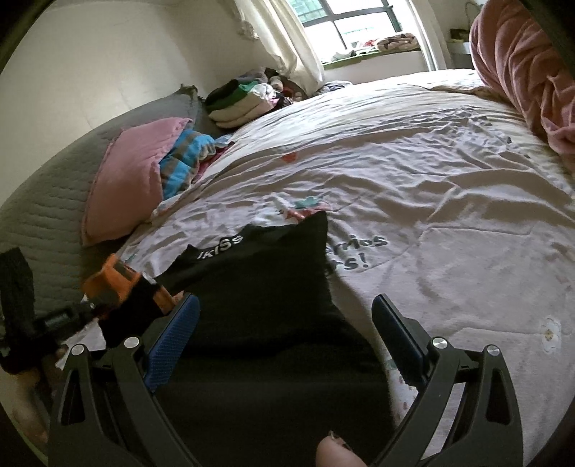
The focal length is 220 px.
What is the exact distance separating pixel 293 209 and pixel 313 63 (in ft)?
7.471

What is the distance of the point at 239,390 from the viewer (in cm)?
16.3

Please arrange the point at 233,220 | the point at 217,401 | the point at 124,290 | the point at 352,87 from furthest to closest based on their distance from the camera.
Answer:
the point at 352,87, the point at 233,220, the point at 124,290, the point at 217,401

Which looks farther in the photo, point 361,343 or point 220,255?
point 220,255

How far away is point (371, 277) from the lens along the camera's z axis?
215mm

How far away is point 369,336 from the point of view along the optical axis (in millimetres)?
160

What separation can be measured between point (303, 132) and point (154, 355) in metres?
0.784

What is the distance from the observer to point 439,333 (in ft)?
0.444

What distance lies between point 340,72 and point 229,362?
278.9 cm

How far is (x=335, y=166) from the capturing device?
1.349 feet

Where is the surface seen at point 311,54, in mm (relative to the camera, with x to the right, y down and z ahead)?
(268, -1901, 1722)

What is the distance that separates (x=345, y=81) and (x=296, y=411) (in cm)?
279.7

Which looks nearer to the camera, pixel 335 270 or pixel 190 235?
pixel 335 270

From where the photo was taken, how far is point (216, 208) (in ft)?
1.698

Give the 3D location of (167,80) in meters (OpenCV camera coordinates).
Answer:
(-1.099, -1.451, 1.449)

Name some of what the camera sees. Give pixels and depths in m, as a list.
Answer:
- bed (431, 172): 0.276 m

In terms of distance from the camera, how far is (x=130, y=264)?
20.93 inches

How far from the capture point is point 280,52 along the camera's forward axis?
6.094ft
